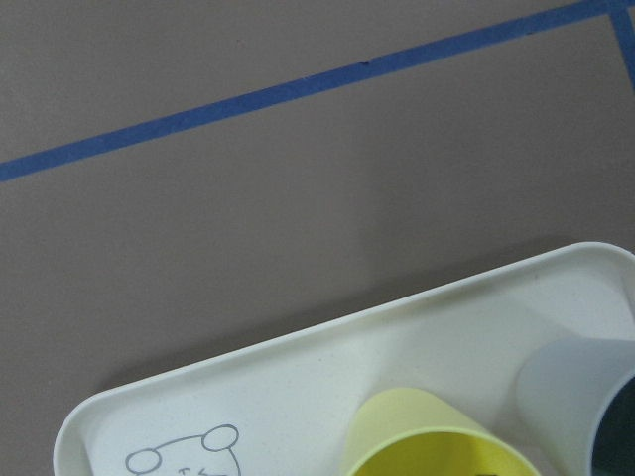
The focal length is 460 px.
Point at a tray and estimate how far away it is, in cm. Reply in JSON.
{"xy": [285, 394], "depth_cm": 23.4}
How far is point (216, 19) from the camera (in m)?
0.245
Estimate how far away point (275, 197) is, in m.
0.240
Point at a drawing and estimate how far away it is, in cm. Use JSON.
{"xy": [199, 455], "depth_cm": 23.4}
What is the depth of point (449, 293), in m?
0.226
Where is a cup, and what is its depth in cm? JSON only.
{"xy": [404, 433], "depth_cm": 16.7}
